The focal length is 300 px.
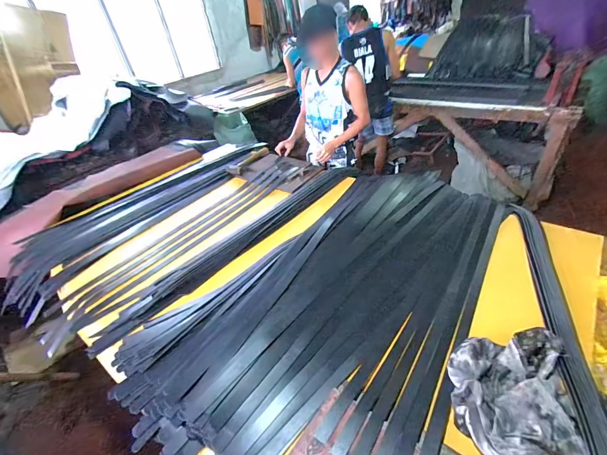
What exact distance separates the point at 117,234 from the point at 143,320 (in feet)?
2.024

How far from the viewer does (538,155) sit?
2.002 metres

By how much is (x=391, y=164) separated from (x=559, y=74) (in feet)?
4.128

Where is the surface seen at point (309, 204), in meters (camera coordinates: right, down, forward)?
(0.029, -0.099, 1.313)

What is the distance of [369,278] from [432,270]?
0.195m

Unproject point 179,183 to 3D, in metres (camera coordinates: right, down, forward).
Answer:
(-0.646, -0.230, 1.585)

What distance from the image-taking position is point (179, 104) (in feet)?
7.869

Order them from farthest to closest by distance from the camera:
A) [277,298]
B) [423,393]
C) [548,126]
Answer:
[548,126] → [277,298] → [423,393]

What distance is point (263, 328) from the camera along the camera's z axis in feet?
2.471

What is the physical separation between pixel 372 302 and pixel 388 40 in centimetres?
194.6

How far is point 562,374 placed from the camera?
63.5cm

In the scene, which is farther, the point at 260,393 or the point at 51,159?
the point at 51,159

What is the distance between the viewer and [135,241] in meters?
1.344

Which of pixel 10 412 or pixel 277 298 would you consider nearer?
pixel 277 298

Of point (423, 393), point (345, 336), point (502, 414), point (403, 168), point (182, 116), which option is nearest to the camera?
point (502, 414)

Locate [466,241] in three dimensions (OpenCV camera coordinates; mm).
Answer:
(548, 49, 1000)

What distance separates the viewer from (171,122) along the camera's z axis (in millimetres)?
2326

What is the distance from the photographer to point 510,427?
1.832ft

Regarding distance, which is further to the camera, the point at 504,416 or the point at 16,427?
the point at 16,427

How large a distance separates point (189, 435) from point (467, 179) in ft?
7.853

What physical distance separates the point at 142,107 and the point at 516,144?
2609mm

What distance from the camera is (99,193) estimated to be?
161.7 cm

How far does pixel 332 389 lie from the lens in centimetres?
67.8
